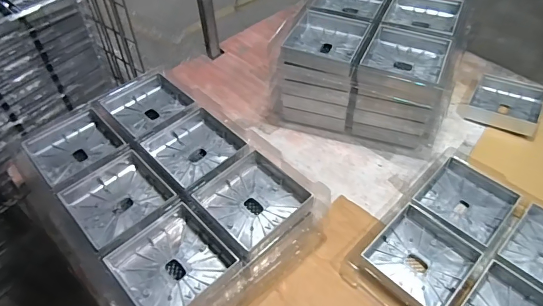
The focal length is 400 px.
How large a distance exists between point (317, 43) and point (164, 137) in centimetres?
35.4

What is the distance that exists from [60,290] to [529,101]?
1391 millimetres

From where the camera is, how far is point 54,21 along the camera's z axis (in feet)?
3.518

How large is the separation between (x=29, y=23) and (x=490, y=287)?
116.0 centimetres

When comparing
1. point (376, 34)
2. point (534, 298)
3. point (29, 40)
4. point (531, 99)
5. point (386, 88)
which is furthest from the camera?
point (29, 40)

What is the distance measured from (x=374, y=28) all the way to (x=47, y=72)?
0.915 metres

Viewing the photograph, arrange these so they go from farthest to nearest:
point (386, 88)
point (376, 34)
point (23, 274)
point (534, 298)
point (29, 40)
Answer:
point (23, 274)
point (29, 40)
point (376, 34)
point (386, 88)
point (534, 298)

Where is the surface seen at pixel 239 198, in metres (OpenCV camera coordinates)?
(-0.052, 0.073, 0.645)

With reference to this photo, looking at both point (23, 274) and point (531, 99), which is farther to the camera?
point (23, 274)

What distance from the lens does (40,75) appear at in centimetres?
113.3

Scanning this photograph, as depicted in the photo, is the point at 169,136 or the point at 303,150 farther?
the point at 303,150

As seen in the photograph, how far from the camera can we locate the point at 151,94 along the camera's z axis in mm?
839

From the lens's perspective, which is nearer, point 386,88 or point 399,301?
point 399,301

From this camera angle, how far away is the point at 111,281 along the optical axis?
561mm

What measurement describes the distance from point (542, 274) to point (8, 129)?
129.5 centimetres

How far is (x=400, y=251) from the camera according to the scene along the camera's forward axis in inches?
25.77

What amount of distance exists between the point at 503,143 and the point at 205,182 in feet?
2.045

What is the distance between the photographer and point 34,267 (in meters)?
1.196

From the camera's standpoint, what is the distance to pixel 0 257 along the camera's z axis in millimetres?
1069

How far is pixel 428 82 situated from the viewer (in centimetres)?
72.3

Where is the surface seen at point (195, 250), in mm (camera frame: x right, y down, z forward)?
(-111, 141, 584)

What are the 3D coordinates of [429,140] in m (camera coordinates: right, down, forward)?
(0.309, -0.025, 0.781)

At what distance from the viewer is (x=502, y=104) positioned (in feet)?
2.966
